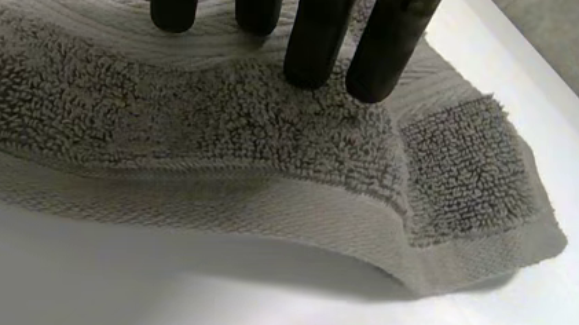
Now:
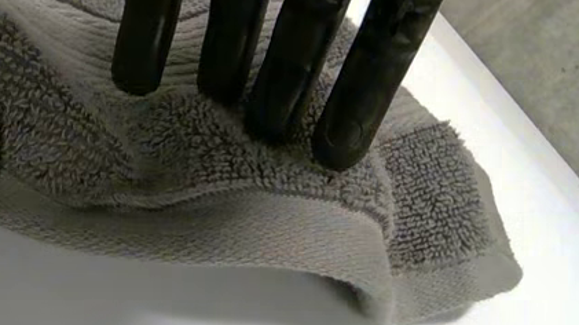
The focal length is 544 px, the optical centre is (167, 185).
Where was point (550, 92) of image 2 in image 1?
out of view
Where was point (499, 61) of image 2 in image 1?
[540, 32]
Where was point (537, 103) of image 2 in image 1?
out of view
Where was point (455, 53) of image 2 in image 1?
[495, 26]
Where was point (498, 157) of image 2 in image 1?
[540, 129]
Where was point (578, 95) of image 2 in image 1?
out of view
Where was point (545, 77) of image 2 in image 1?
out of view
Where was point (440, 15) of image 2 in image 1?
out of view
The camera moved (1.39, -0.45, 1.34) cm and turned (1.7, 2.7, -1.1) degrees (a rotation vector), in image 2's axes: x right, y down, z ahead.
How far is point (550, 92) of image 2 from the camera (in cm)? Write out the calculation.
In image 1: out of view, so can't triangulate
Estimated depth ≈ 60.7 cm
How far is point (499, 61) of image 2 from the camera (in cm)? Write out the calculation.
In image 1: (540, 32)
Lens distortion: too large to triangulate
Estimated depth ≈ 64.1 cm
